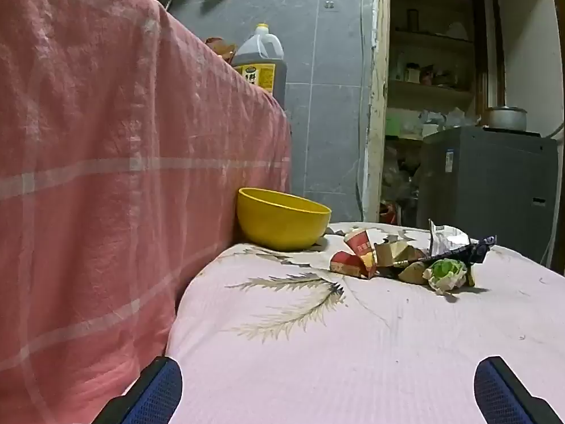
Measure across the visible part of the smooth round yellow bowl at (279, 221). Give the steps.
Real span ≈ 12.0 cm
Edges: (237, 211), (323, 231)
Span in pixels = √((323 − 237)² + (231 − 211)²) = 88 px
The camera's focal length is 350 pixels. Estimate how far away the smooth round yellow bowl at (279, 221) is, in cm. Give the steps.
Distance = focal length × real span ÷ span in pixels = 350 × 12.0 ÷ 88 = 47.7 cm
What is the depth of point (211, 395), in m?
0.163
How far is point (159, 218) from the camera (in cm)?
26.7
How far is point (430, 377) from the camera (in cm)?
19.1
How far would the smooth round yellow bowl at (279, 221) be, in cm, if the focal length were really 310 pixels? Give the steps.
Distance = focal length × real span ÷ span in pixels = 310 × 12.0 ÷ 88 = 42.3 cm
